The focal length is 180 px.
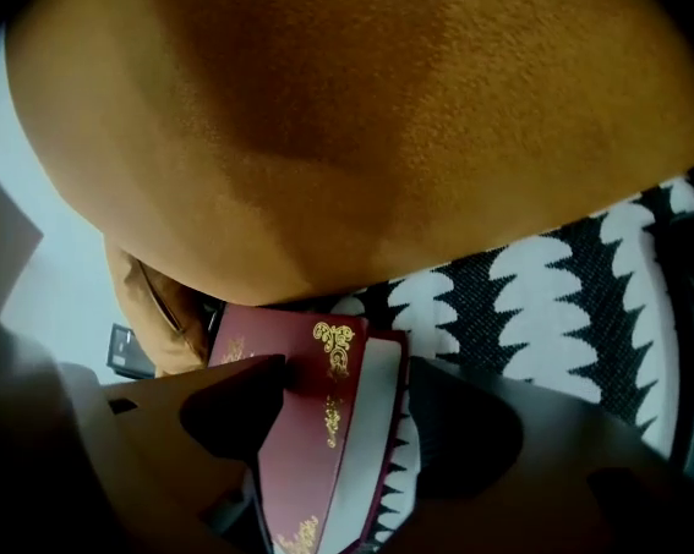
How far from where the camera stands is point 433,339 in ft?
0.323

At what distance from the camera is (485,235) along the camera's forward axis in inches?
2.95

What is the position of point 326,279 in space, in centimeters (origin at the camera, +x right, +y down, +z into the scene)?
(-1.3, 0.2, 11.7)

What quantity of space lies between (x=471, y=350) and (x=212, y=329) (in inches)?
18.12

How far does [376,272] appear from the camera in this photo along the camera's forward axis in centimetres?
10.7

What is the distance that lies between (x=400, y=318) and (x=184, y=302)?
1.484 feet

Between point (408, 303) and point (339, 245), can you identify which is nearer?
point (339, 245)

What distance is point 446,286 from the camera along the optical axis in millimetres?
102

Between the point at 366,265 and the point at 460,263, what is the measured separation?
5.6 centimetres

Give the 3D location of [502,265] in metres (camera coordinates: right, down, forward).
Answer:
(0.081, -0.005, 0.080)

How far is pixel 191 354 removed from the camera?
27.8 cm

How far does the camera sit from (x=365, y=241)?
3.35 inches

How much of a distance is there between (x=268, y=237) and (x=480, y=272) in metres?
0.113

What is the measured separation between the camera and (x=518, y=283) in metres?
0.072

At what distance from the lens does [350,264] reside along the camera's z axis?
0.102 meters

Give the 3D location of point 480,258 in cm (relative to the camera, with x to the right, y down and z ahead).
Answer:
(7.5, -1.0, 9.0)

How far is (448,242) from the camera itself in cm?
8.2

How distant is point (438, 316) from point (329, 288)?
0.072 meters

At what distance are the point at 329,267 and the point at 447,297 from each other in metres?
0.070

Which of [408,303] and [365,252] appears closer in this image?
[365,252]
